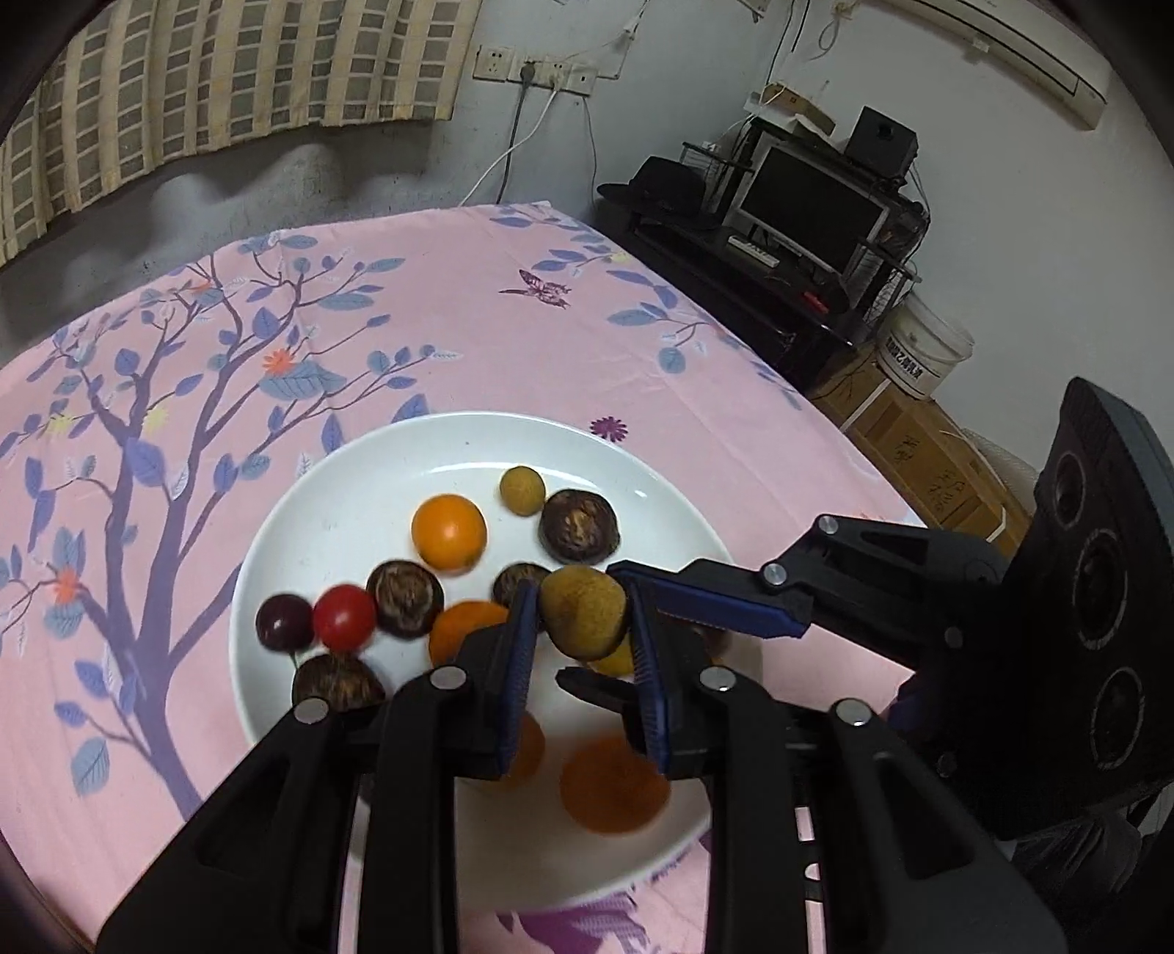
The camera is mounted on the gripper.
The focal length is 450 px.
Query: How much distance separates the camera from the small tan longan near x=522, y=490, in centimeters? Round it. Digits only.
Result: 25
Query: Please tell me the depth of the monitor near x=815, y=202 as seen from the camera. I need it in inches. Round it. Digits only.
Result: 40
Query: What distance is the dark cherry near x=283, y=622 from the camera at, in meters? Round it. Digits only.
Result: 0.16
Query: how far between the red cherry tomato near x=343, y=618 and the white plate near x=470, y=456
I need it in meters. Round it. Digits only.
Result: 0.13
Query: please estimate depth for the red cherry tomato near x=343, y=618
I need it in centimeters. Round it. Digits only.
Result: 16
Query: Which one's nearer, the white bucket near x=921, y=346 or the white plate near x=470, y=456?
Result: white plate
